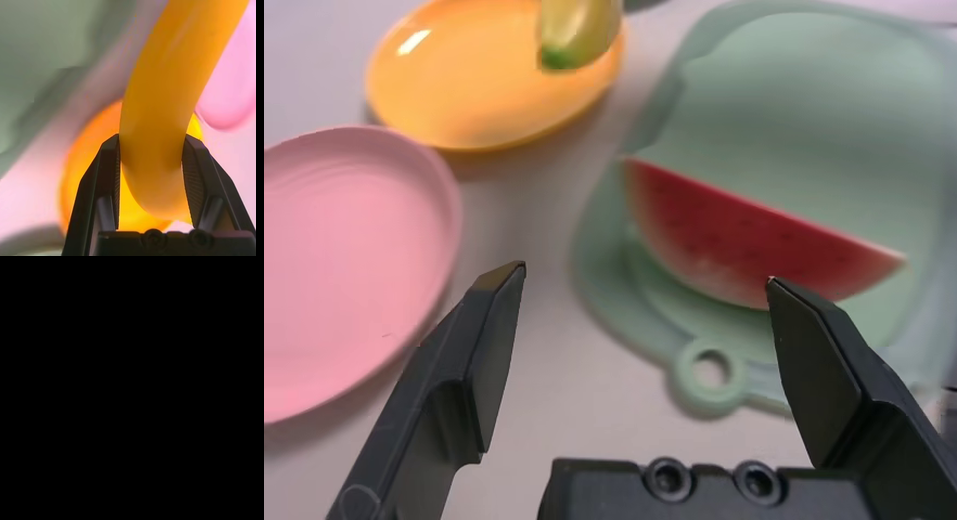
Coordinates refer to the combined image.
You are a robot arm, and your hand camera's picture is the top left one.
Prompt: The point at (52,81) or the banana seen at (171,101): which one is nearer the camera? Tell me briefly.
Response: The banana seen at (171,101).

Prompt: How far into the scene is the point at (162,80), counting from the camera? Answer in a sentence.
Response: Its depth is about 97 millimetres.

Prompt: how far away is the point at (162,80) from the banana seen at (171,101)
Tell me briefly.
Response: Close to 11 millimetres.

